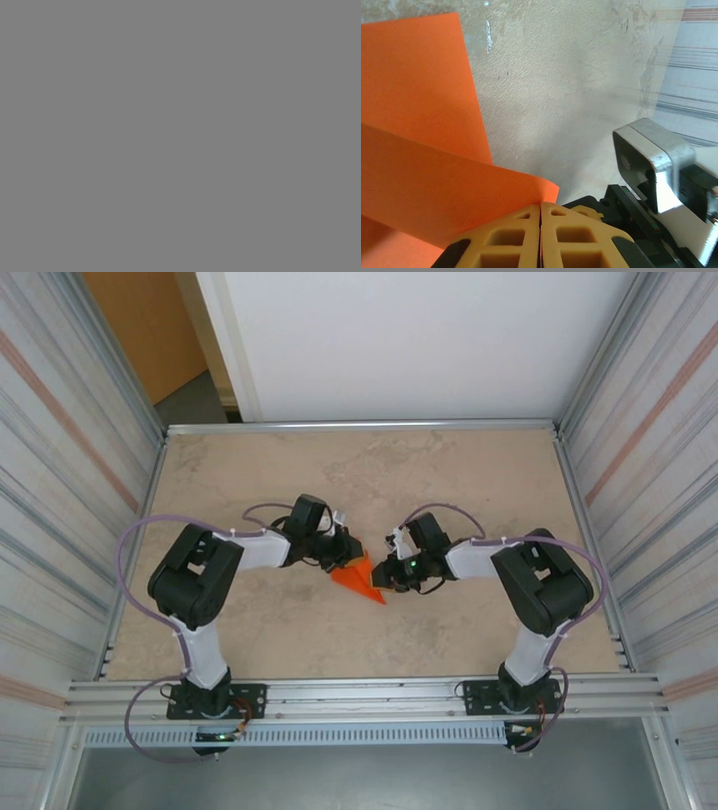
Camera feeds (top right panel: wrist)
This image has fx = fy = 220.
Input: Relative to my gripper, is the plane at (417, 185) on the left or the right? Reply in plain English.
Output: In this image, the plane at (417, 185) sits on the gripper's left.
